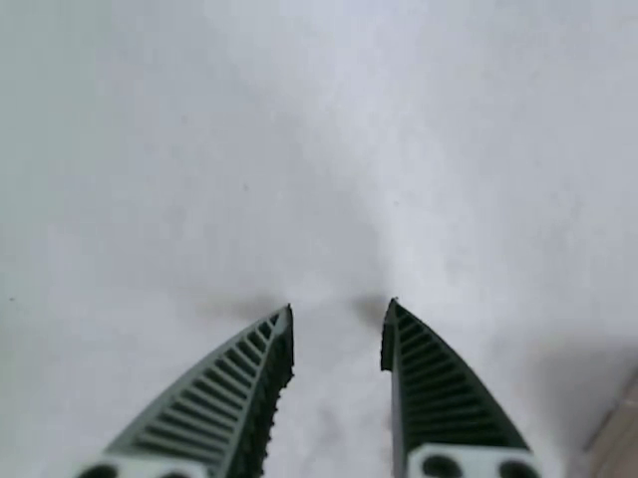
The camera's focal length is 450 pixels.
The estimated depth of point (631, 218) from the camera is 5.7 in.
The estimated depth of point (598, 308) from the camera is 5.9 in.
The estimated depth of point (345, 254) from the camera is 5.5 in.
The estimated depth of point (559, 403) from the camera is 6.1 in.
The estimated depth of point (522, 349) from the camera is 5.9 in.
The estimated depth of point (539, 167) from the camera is 5.5 in.
